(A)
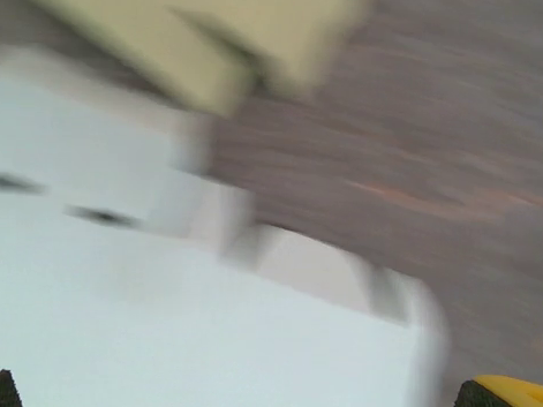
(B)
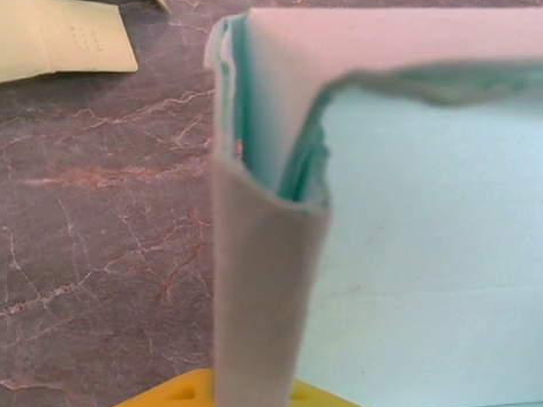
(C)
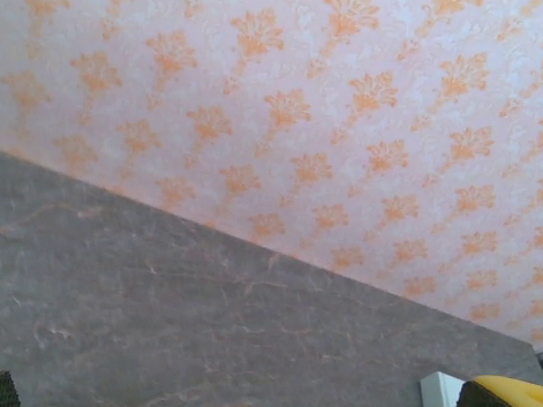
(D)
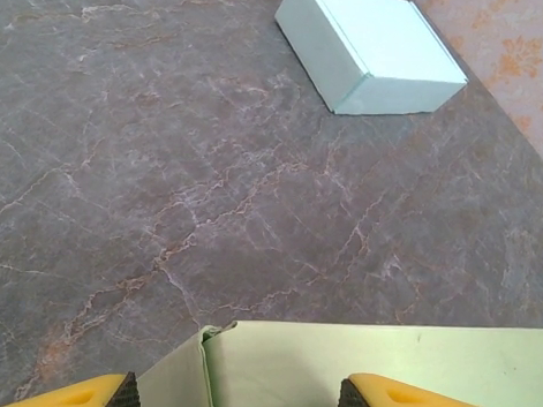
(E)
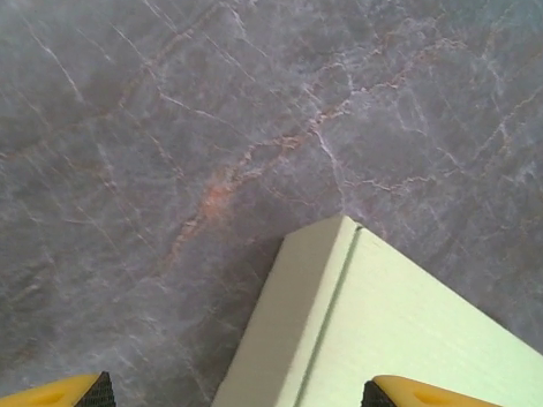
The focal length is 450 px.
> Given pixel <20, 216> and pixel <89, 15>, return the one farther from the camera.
pixel <89, 15>
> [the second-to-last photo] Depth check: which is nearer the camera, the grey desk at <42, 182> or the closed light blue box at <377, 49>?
the grey desk
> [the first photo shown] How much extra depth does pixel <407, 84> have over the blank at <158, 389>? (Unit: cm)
8.7 centimetres
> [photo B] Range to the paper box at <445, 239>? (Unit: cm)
8.8 centimetres
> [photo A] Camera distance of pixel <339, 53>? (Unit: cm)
29.7 centimetres
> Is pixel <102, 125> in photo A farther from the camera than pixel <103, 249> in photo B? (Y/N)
Y
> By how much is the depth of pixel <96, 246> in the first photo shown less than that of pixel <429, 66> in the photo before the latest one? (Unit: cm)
17.0 centimetres
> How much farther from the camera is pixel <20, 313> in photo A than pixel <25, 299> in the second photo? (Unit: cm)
5.3 centimetres
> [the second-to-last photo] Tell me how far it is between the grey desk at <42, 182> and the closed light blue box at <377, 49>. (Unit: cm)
26.8 centimetres
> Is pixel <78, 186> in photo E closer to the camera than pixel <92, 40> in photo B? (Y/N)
Y
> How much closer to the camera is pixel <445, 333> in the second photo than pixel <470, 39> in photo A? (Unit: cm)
23.4 centimetres
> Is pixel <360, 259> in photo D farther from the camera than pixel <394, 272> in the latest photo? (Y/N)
Y
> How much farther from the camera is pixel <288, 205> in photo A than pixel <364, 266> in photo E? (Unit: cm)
11.8 centimetres
